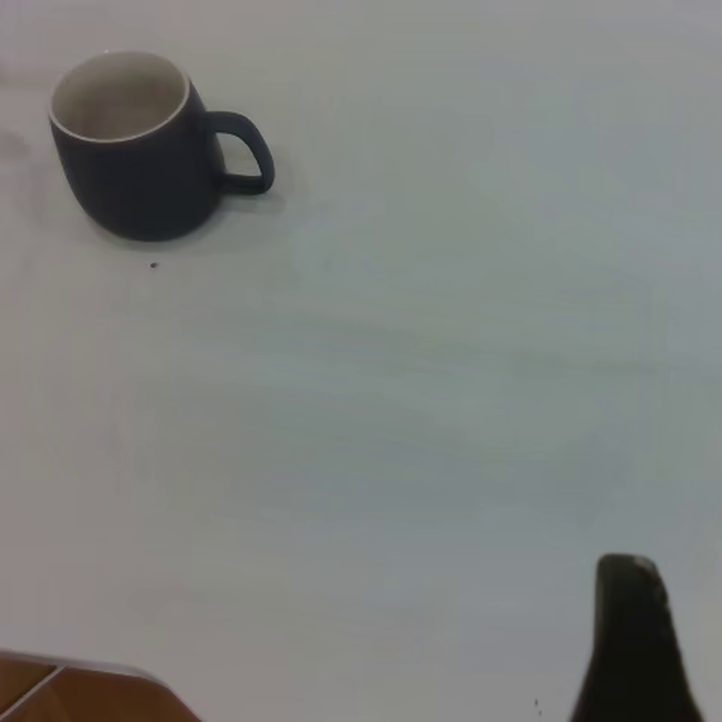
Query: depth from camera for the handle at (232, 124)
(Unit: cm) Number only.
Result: 54.7
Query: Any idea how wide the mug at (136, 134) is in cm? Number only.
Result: 9.2
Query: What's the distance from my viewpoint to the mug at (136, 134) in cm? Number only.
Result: 55.1
